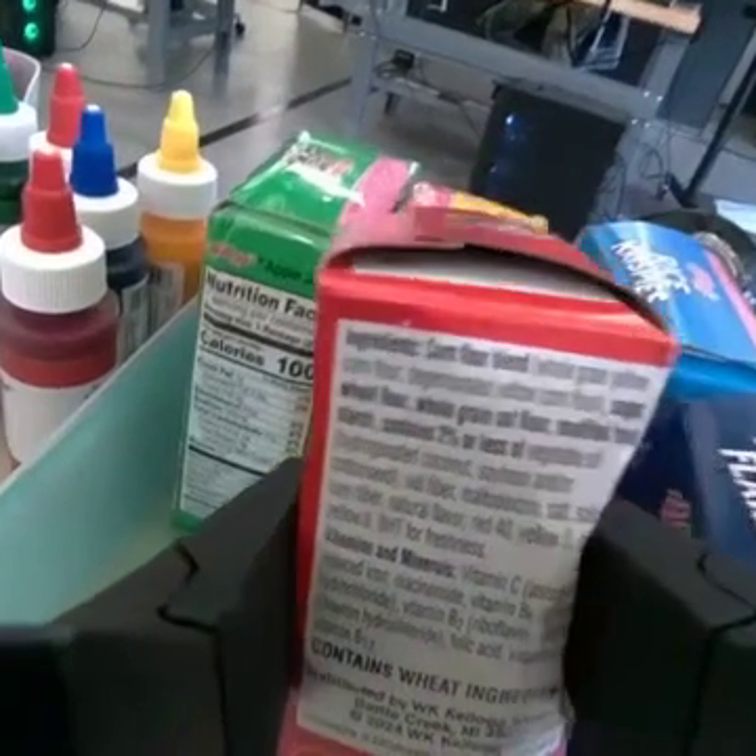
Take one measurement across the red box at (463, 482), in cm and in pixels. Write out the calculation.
Physical size ≈ 3.5 cm
Edge pixels: (305, 469), (610, 495)
Apparent size = √((610 - 305)² + (495 - 469)²) = 306 px
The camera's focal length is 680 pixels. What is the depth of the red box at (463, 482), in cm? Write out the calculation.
Distance = focal length × physical size / apparent size = 680 × 3.5 / 306 = 7.8 cm
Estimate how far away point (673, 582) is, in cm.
6.7
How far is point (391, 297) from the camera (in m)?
0.071
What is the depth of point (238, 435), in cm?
20.2
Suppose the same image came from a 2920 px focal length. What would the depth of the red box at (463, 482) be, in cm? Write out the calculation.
Distance = focal length × physical size / apparent size = 2920 × 3.5 / 306 = 33.4 cm
